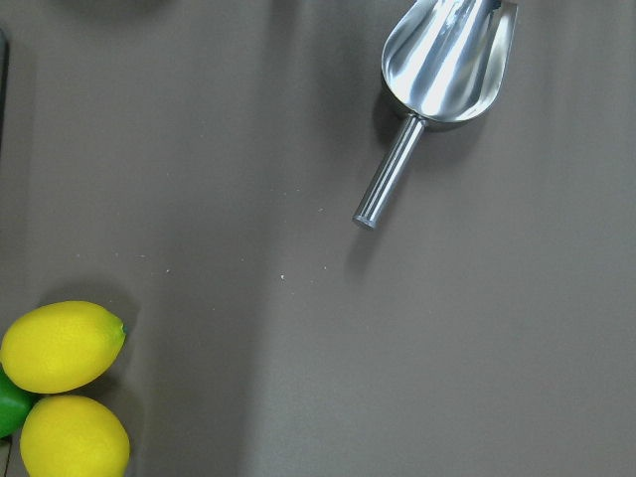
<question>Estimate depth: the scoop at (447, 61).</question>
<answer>I'd say 376 mm.</answer>
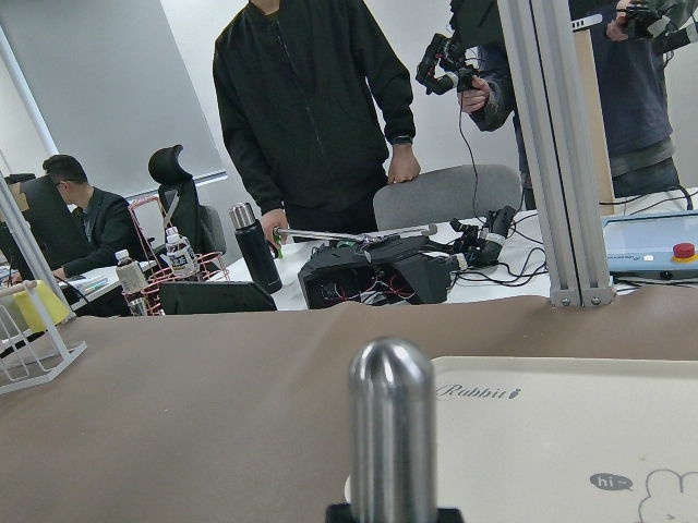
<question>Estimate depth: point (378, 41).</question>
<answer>I'd say 1435 mm.</answer>
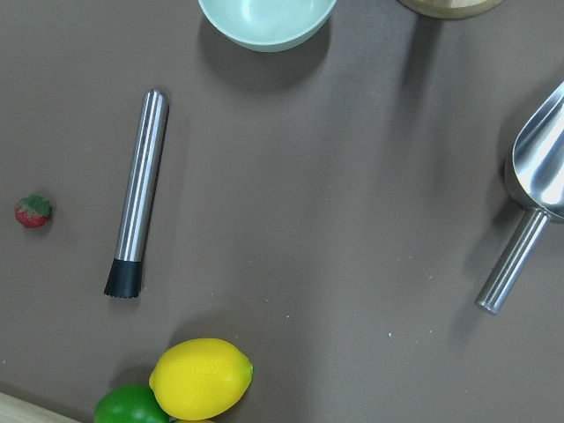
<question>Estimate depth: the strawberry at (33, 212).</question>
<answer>I'd say 399 mm.</answer>
